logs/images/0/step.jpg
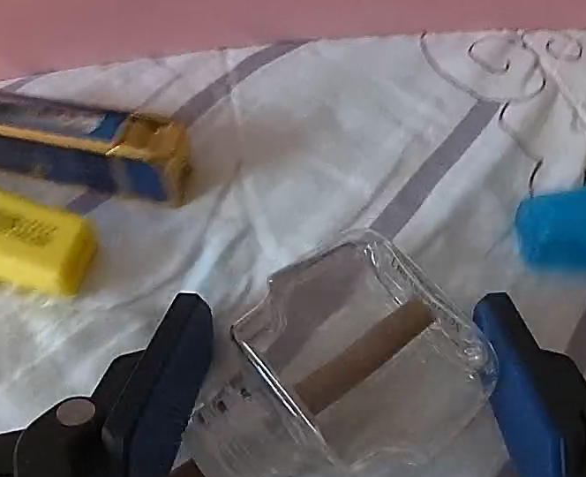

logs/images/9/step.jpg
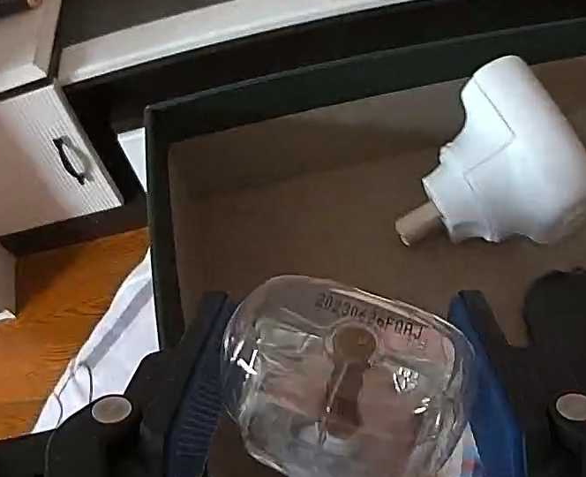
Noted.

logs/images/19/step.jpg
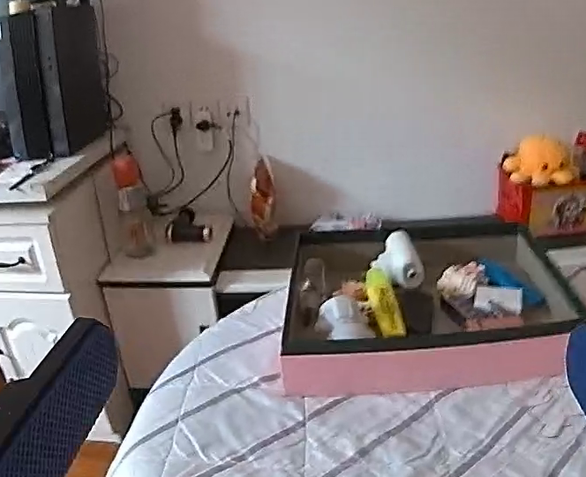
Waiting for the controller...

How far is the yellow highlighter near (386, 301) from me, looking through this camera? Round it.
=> 53cm
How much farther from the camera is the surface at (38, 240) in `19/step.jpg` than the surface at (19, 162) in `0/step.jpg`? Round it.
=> 94cm
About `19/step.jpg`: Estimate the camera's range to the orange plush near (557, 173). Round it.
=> 131cm
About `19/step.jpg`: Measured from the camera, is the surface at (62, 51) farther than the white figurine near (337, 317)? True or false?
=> true
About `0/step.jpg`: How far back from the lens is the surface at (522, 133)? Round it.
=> 15cm
